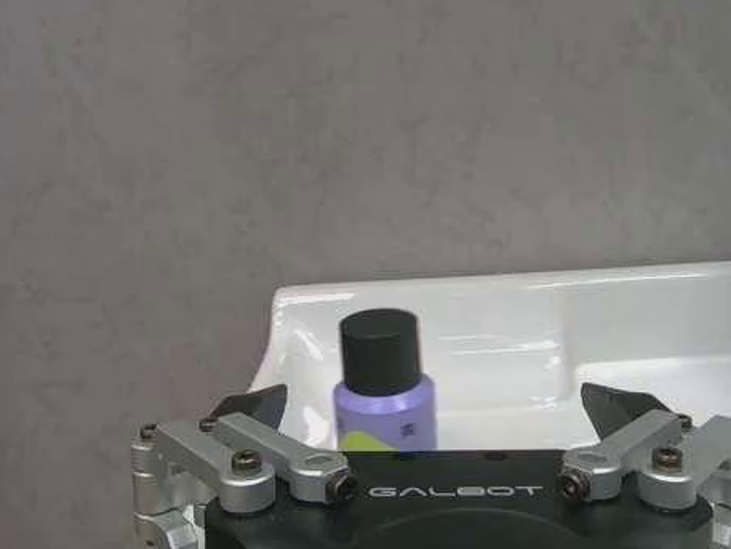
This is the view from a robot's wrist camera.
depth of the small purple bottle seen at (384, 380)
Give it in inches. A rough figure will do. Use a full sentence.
In camera coordinates, the small purple bottle seen at (384, 380) has a depth of 10 inches.

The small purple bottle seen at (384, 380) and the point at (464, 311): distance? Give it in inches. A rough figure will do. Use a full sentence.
Taking depth into account, the small purple bottle seen at (384, 380) and the point at (464, 311) are 9 inches apart.

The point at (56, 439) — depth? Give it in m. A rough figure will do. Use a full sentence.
The distance between the lens and the point at (56, 439) is 0.56 meters.

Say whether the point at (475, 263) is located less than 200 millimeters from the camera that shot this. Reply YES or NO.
NO

